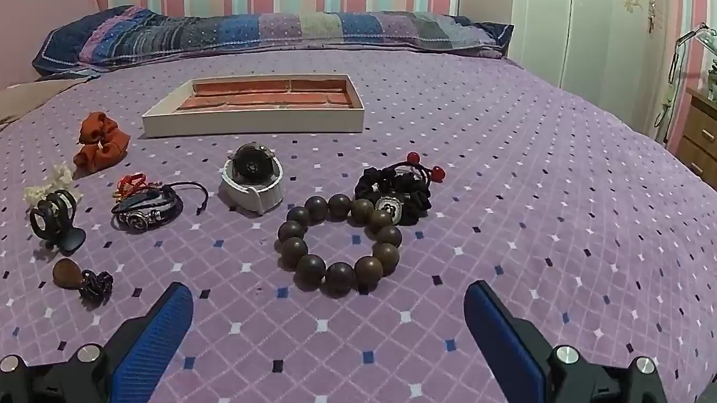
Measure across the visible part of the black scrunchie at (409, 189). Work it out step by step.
Real size ≈ 7.1 cm
Opposite edges: (365, 169), (431, 206)
Size in pixels = √((431 - 365)² + (206 - 169)²) = 76 px
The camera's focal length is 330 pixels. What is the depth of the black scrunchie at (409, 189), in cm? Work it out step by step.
Depth = focal length × real size / size in pixels = 330 × 7.1 / 76 = 30.8 cm
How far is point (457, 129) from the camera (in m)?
0.49
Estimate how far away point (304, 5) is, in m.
1.68
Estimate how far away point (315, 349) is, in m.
0.18
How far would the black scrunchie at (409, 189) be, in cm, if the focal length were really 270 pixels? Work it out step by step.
Depth = focal length × real size / size in pixels = 270 × 7.1 / 76 = 25.2 cm
